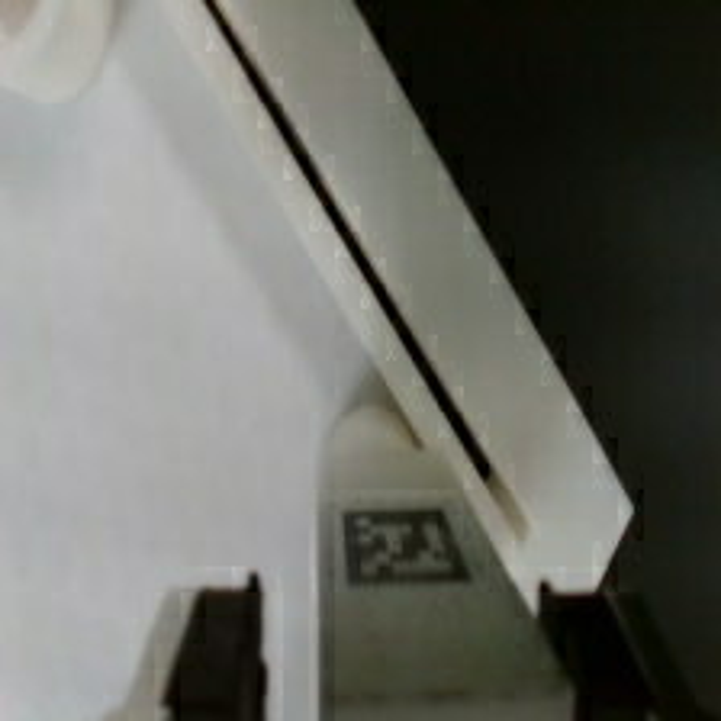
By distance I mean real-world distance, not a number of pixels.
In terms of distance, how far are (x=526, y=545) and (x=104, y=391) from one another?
4.44 inches

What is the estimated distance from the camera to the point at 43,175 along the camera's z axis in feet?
0.430

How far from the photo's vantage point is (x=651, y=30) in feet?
0.480

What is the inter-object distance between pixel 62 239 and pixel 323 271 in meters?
0.072

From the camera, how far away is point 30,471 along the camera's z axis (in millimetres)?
138

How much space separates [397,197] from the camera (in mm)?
115

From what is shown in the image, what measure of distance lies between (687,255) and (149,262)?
0.155 m

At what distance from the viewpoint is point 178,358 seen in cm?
13.9

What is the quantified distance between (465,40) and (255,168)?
61mm

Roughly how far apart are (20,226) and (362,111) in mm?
91

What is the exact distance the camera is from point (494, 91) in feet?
0.468

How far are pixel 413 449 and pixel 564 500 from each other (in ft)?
0.125

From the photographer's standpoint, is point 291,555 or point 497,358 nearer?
point 497,358

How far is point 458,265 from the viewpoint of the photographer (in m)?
0.118

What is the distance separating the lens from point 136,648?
0.145m

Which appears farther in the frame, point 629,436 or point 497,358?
point 629,436

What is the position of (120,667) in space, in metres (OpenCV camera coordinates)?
(-0.070, 0.050, 0.145)

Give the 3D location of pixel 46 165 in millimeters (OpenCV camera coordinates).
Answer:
(-82, -27, 131)

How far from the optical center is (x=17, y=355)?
0.135 m

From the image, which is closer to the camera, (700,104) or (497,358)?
(497,358)

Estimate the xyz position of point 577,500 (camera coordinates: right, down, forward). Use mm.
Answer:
(52, 20, 126)
